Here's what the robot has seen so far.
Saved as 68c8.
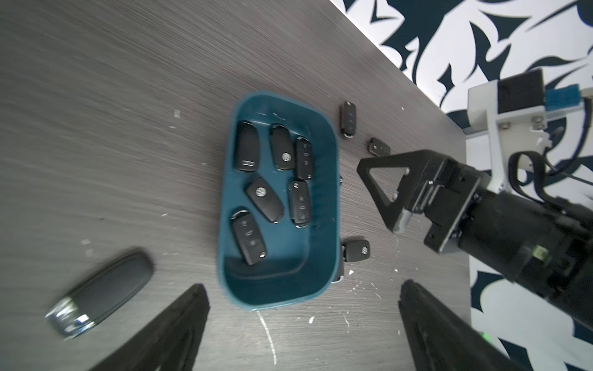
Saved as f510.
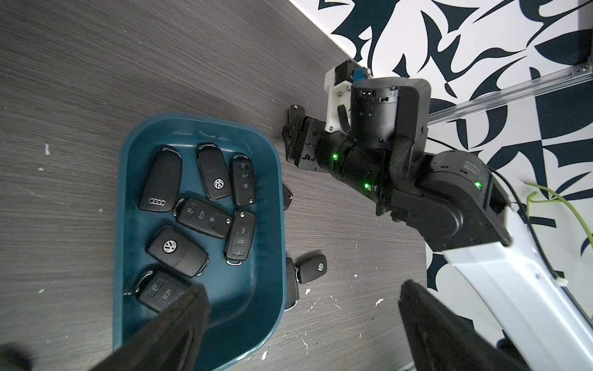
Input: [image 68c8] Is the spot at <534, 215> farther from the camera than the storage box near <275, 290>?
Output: no
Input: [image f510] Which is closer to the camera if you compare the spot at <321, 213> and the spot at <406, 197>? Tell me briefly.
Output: The spot at <406, 197> is in front.
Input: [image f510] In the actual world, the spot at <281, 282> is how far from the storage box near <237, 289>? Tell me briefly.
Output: I'd say 0.068 m.
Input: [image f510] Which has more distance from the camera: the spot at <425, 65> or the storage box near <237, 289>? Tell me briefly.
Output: The spot at <425, 65>, I'd say.
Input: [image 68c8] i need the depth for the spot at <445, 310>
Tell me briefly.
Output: 0.073 m, roughly.
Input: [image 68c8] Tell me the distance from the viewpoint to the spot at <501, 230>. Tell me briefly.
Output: Approximately 0.143 m.
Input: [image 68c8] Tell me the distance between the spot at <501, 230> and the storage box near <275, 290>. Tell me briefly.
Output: I'd say 0.231 m.
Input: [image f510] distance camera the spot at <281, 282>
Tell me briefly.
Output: I'd estimate 0.267 m.
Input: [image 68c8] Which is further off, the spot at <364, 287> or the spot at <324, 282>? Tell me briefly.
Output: That would be the spot at <364, 287>.
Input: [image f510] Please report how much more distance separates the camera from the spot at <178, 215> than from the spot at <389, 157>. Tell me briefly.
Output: That's about 0.040 m.
